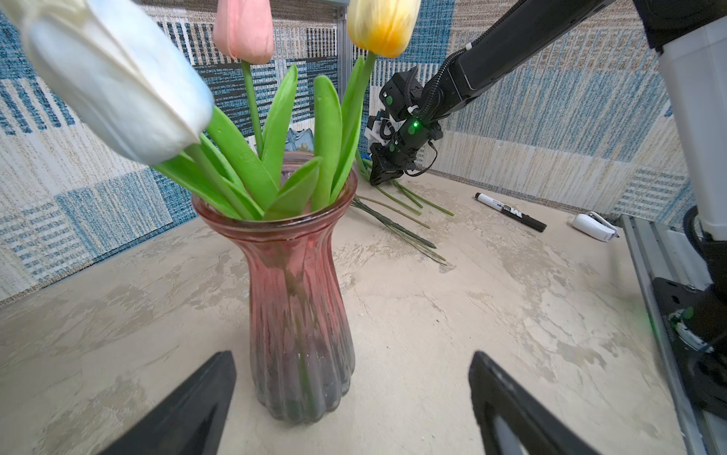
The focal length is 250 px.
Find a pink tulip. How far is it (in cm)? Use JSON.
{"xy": [243, 21], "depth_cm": 14.5}
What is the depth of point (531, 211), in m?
0.548
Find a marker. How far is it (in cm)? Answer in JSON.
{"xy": [483, 198], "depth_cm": 56.6}
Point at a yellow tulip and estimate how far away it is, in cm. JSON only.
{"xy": [382, 21], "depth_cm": 11.6}
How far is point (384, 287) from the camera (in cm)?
37.5
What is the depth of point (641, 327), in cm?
32.5
